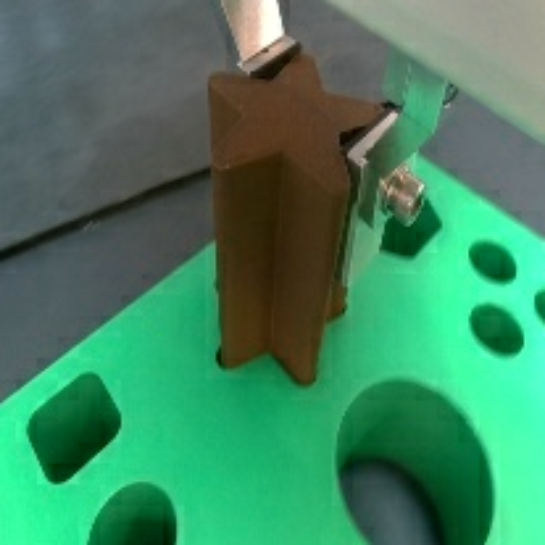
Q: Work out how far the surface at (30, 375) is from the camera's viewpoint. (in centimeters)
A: 21.1 centimeters or so.
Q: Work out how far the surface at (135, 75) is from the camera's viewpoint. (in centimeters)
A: 27.9 centimeters or so.
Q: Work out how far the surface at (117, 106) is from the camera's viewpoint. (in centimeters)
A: 27.5 centimeters or so.
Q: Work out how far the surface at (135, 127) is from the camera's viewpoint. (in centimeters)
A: 28.0 centimeters or so.
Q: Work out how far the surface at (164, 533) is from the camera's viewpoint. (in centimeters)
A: 14.3 centimeters or so.
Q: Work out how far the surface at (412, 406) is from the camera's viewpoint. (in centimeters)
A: 16.0 centimeters or so.
